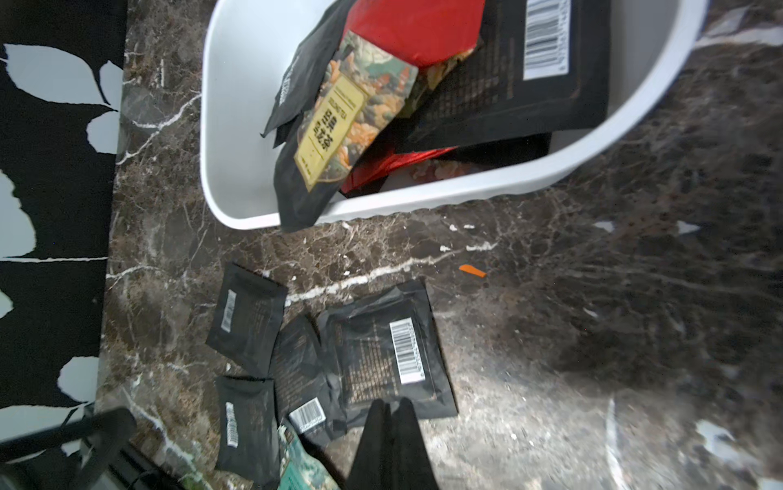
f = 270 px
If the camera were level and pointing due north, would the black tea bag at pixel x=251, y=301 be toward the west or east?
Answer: west
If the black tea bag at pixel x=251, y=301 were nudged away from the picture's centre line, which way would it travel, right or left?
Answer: left
